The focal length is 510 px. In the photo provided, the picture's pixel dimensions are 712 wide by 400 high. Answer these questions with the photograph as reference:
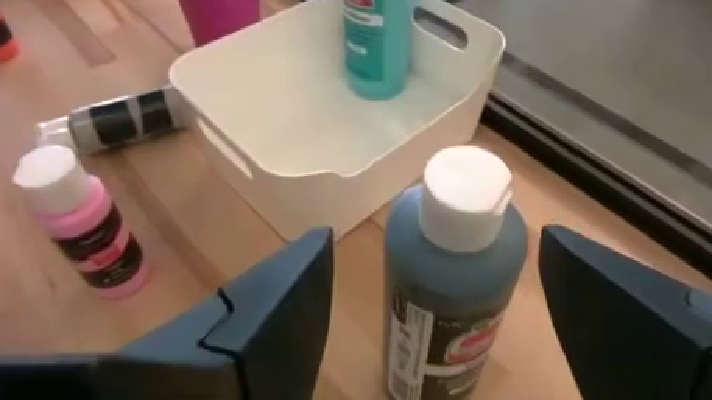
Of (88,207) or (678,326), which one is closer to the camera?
(678,326)

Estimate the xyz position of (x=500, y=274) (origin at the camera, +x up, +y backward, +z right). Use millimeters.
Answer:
(-24, -159, 46)

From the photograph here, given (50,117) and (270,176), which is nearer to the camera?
(270,176)

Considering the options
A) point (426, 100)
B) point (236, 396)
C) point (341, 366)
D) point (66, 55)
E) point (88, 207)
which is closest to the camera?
point (236, 396)

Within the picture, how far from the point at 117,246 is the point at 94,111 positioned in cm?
13.3

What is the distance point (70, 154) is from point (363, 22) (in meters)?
0.206

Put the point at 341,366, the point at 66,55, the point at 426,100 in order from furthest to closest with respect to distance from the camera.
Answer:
1. the point at 66,55
2. the point at 426,100
3. the point at 341,366

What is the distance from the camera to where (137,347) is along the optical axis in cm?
6.3

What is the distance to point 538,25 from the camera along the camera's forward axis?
1966mm

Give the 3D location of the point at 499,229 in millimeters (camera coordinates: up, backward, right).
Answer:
(-9, -156, 45)

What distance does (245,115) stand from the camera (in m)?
0.382

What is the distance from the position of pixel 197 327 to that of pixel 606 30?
2242 mm

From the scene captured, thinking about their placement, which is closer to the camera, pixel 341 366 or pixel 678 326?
pixel 678 326

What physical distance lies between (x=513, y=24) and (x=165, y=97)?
6.184 ft

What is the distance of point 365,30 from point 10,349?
28.9 cm

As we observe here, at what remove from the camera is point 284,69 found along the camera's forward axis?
38.5 centimetres

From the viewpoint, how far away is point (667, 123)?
1579 millimetres

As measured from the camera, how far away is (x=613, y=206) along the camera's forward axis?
0.337 metres

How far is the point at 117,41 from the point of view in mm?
481

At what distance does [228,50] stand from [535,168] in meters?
0.233

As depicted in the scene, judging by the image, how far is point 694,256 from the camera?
12.07 inches

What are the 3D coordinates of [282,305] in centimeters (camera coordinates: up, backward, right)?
(-1.5, -7.3, -1.0)

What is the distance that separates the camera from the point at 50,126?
0.367 metres
